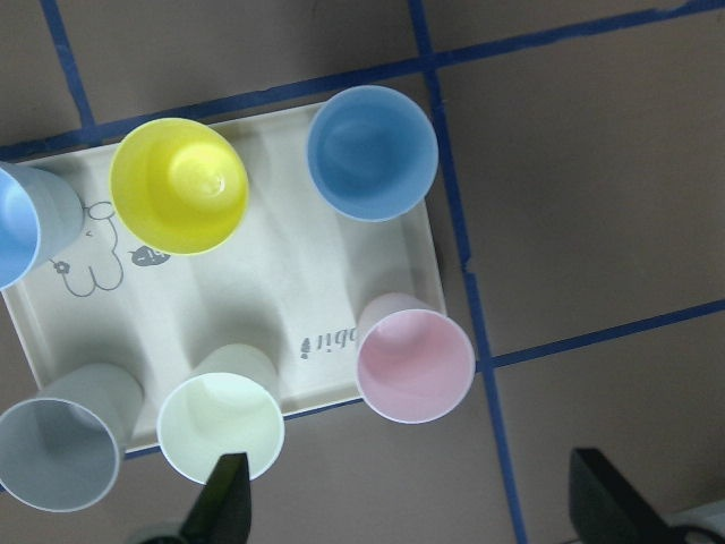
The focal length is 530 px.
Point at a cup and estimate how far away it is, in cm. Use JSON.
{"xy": [370, 138], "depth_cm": 36.4}
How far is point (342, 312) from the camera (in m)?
0.404
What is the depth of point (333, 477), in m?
0.436
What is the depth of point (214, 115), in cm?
36.6
